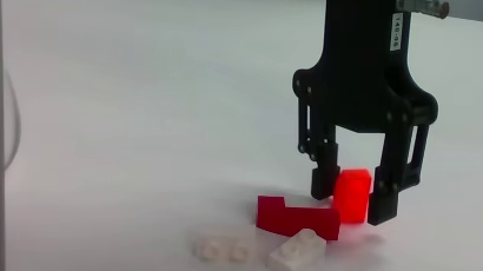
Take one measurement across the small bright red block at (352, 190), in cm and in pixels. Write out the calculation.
Real size ~ 3.4 cm
Opposite edges: (352, 169), (352, 224)
Apparent size = 224 - 169 = 55 px
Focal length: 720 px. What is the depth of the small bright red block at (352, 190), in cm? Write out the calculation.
Depth = focal length * real size / apparent size = 720 * 3.4 / 55 = 44.5 cm
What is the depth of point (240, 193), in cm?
44.3
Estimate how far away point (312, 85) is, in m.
0.385
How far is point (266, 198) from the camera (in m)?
0.415
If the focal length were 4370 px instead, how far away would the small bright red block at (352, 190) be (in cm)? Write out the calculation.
Depth = focal length * real size / apparent size = 4370 * 3.4 / 55 = 270.1 cm
